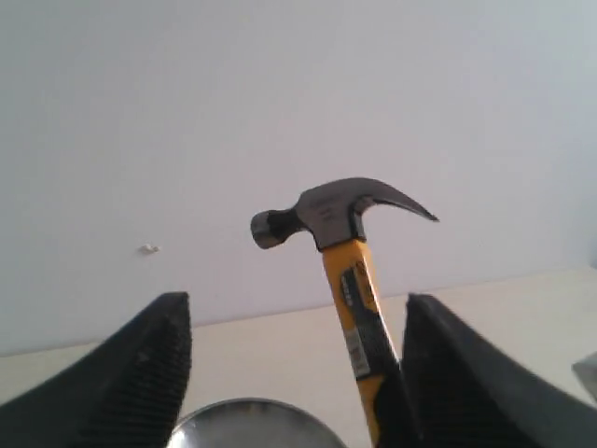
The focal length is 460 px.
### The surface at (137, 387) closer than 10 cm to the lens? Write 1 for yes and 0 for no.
1

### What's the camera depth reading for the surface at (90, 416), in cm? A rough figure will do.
6

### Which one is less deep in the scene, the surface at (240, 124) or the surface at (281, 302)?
surface at (240, 124)

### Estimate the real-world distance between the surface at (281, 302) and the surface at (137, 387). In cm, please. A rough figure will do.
62

